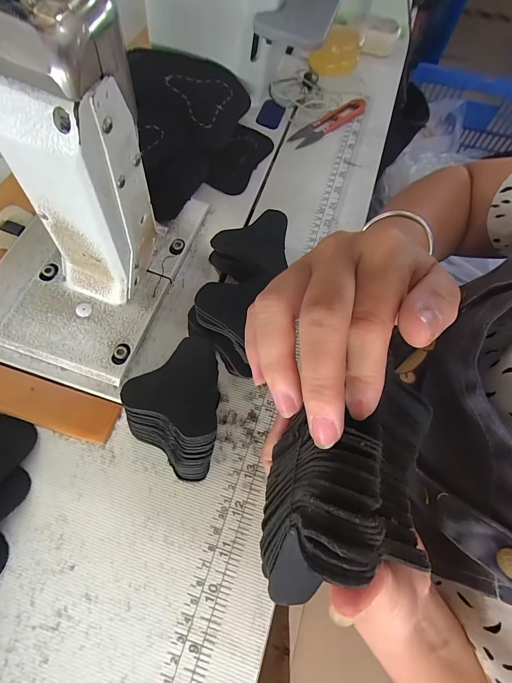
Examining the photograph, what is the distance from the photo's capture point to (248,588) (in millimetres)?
206

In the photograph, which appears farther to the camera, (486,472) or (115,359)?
(115,359)

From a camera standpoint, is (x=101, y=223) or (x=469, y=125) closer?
(x=101, y=223)

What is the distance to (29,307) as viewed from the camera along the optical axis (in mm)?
252

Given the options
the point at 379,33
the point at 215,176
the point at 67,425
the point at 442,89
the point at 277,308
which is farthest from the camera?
the point at 442,89

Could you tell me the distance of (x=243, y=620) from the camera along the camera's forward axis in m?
0.199

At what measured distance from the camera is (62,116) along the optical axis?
141 millimetres

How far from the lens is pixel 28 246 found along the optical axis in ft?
0.906

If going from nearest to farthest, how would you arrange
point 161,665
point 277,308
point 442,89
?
point 277,308, point 161,665, point 442,89

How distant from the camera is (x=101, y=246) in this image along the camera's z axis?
212mm

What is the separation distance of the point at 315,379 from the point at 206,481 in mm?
158

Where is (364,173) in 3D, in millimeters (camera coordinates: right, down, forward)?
(128, -197, 370)

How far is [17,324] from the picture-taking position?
0.246 metres

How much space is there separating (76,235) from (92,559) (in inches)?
8.49

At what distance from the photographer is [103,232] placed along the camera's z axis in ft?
0.649

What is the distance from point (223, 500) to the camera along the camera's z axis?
22.6cm

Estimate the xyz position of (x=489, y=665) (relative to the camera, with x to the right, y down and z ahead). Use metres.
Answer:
(0.131, 0.182, 0.177)

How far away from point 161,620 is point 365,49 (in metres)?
0.732

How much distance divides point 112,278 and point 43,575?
0.208 meters

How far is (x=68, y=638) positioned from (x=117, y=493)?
0.268ft

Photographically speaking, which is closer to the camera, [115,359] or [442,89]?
[115,359]

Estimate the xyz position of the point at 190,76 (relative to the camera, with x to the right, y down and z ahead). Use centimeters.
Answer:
(-6.7, -27.1, 32.2)

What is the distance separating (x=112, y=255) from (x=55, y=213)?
0.129ft
